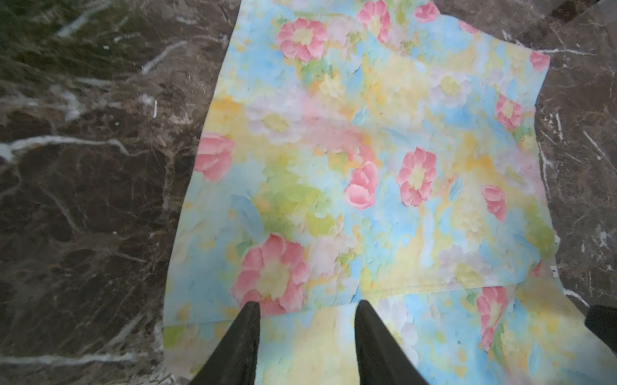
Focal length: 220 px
[request] What's the depth of the spot at pixel (445, 36) in this frame? Reply in plain English.
[reply] Close to 23.7 centimetres.
[request] What is the distance between the camera and the spot at pixel (263, 122)? Reply in plain English.
[reply] It's about 16.5 centimetres away.
[request] Tell me the distance between the spot at pixel (387, 130) and the spot at pixel (197, 149). Reply in plain English.
[reply] approx 15.4 centimetres
[request] distance from camera to the spot at pixel (387, 130)? Reply in plain English.
[reply] I'd estimate 19.1 centimetres.
